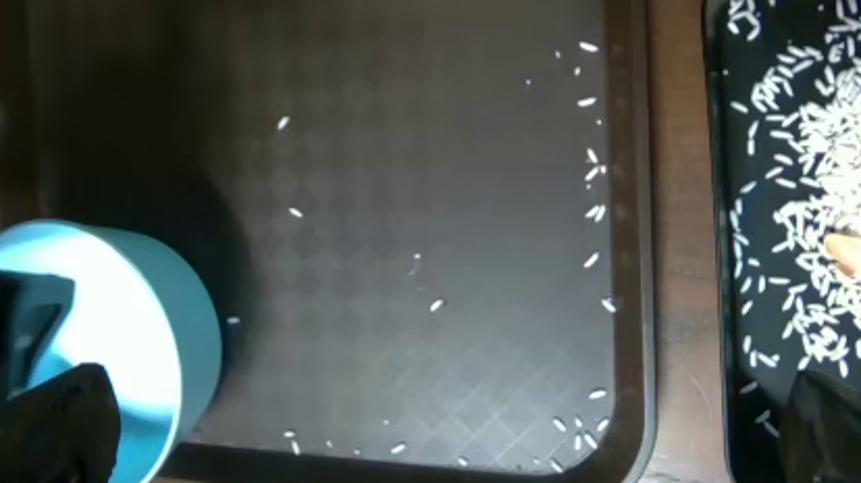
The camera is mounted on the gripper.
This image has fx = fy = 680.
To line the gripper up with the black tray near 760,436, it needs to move 114 millimeters right.
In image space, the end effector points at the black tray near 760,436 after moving down.
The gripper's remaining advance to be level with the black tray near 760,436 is 110 millimeters.
